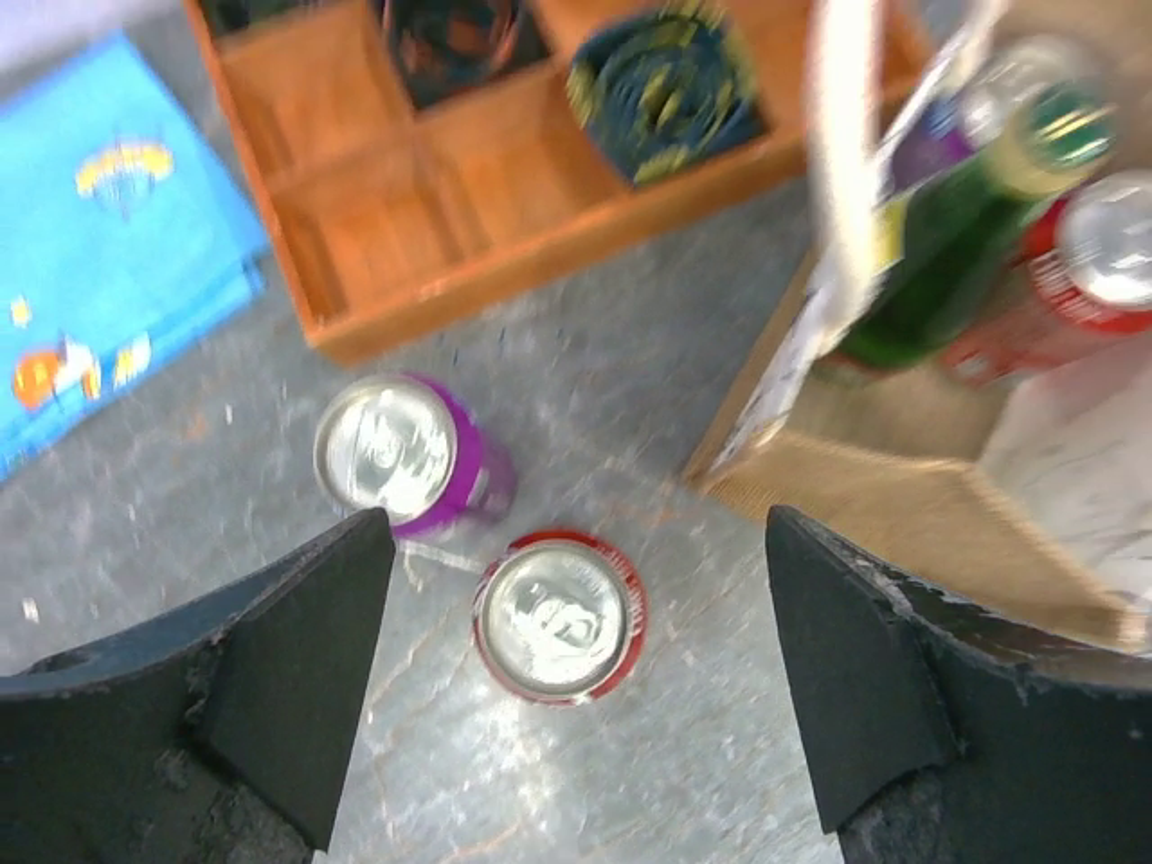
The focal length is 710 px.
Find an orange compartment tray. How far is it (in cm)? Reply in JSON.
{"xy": [409, 216], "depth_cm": 39.5}
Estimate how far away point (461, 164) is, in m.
0.40
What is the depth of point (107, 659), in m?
0.07
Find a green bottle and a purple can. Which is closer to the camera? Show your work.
Green bottle: pixel (965, 220), depth: about 23.4 cm
Purple can: pixel (402, 449), depth: about 26.1 cm
Depths: 23.4 < 26.1
Closer to the camera: green bottle
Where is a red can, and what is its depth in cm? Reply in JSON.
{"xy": [1073, 297], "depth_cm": 26.7}
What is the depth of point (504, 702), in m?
0.35
